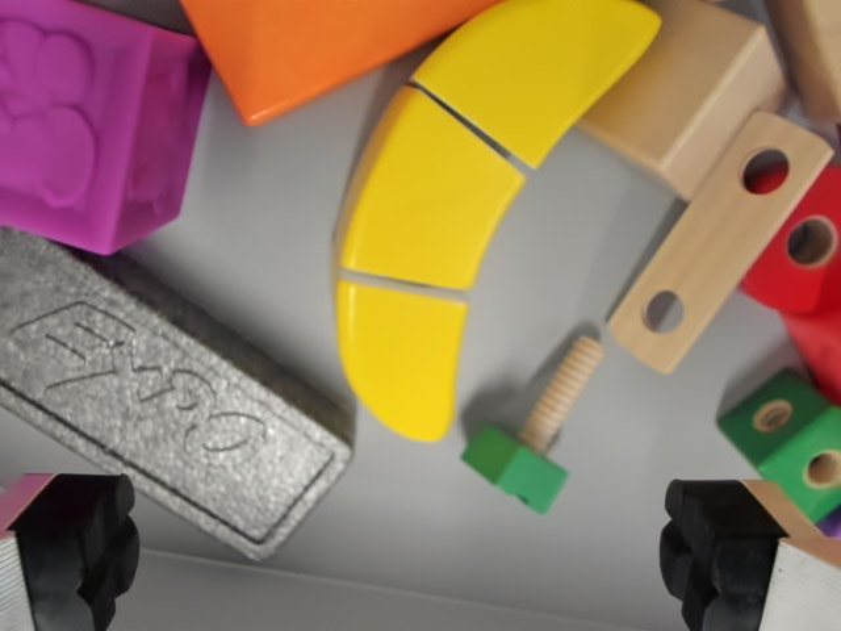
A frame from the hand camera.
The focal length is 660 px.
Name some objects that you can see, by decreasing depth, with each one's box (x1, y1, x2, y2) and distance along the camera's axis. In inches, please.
1. green block with holes: [720, 369, 841, 522]; 8.4 in
2. red block with hole: [742, 166, 841, 314]; 8.3 in
3. green toy bolt: [463, 337, 604, 514]; 8.2 in
4. green block with holes: [463, 426, 568, 514]; 8.2 in
5. wooden strip with holes: [608, 112, 832, 373]; 8.1 in
6. gray felt eraser: [0, 229, 353, 560]; 7.7 in
7. natural wooden block: [581, 0, 786, 200]; 7.2 in
8. orange block: [181, 0, 499, 125]; 7.0 in
9. purple rubber block: [0, 0, 210, 254]; 6.1 in

